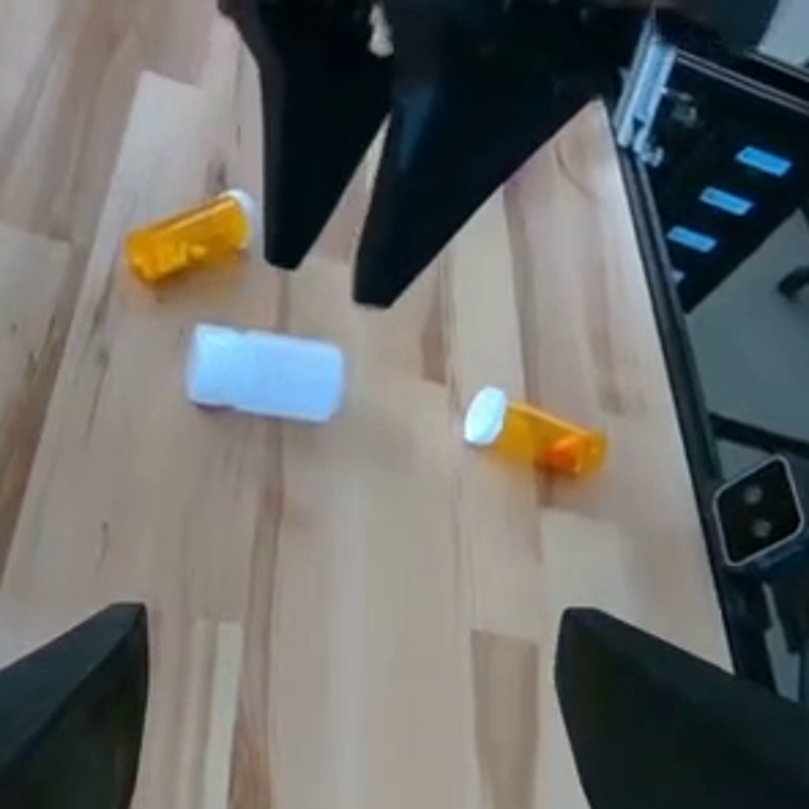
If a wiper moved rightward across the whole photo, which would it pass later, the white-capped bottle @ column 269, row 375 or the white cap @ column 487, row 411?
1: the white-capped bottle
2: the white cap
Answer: 2
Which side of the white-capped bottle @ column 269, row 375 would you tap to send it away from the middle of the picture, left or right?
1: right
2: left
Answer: 1
